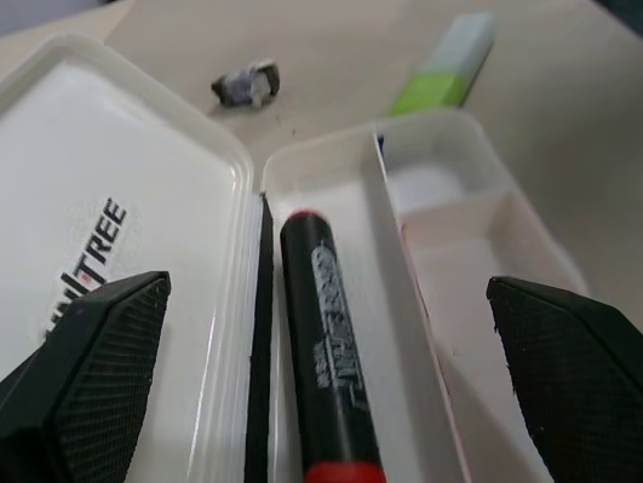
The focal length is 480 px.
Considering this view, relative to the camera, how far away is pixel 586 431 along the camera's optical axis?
2.73 inches

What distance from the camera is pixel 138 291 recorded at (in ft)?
0.303

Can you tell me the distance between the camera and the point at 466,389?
4.62 inches

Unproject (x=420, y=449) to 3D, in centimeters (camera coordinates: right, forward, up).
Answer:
(2.3, 10.8, -4.8)

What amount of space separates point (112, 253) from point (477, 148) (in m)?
0.126

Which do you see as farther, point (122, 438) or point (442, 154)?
point (442, 154)

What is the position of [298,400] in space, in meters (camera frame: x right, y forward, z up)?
(-0.005, 0.109, -0.037)

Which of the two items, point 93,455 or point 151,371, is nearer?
point 93,455

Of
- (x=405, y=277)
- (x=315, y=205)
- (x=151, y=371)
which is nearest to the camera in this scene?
(x=151, y=371)

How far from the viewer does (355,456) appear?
0.095m

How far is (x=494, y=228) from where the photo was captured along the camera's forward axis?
149mm

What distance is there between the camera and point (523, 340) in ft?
0.292

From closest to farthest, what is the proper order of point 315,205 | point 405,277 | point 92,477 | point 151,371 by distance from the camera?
point 92,477
point 151,371
point 405,277
point 315,205

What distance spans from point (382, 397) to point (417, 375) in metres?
0.011

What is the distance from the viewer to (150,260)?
12.3 centimetres

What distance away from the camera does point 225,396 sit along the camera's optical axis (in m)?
0.111

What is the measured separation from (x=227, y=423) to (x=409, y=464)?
43mm

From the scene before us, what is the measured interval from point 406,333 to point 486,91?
13.5 cm

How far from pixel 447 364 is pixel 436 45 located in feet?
0.660

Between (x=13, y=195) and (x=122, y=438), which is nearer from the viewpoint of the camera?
(x=122, y=438)

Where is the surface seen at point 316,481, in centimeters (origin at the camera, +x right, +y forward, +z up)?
(-0.1, 9.3, -4.8)

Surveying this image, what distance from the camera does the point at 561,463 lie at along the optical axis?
7.6 centimetres

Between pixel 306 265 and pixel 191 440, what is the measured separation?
55 mm
